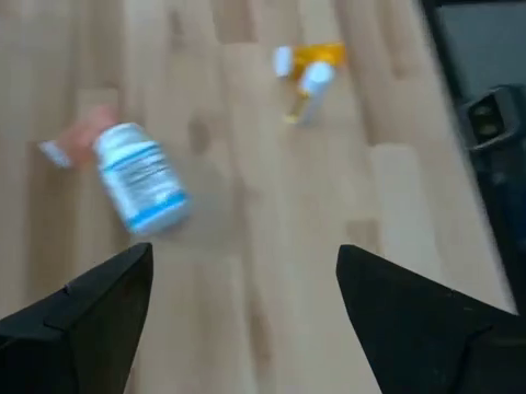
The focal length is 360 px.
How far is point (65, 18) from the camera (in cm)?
35.1
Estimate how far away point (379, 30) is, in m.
0.371
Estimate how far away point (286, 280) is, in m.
0.293
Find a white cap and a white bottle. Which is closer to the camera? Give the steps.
White cap: pixel (282, 53), depth: about 33.1 cm
White bottle: pixel (148, 195), depth: about 26.6 cm
Depths: 26.6 < 33.1
Closer to the camera: white bottle
